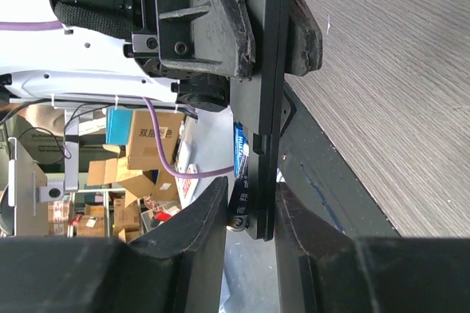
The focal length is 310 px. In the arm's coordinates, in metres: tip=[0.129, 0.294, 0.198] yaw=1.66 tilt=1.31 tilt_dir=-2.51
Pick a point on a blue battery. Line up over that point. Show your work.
Blue battery: pixel (242, 166)
Where the gripper would land: (467, 182)
Offset right in the image ≈ 0.013 m (as if seen from straight overhead; perspective puts the point's pixel left of the landing spot)
Offset up in the image ≈ 0.008 m
Image right, in the arm's axes = (cos(yaw), sin(yaw)) = (cos(1.66), sin(1.66)) = (-0.089, 0.996)
Image up, in the arm's axes = (-sin(yaw), cos(yaw)) = (-0.996, -0.089)
Move = offset right × image right + offset up × image up = 0.013 × (-0.089, 0.996) + 0.008 × (-0.996, -0.089) = (-0.009, 0.012) m
Goal = tip + move = (0.129, 0.294) + (-0.009, 0.012) = (0.120, 0.306) m
Length of the move = √((-0.009)² + 0.012²) = 0.015 m
Lined up before moving (within 0.02 m)? 0.015 < 0.02, so yes
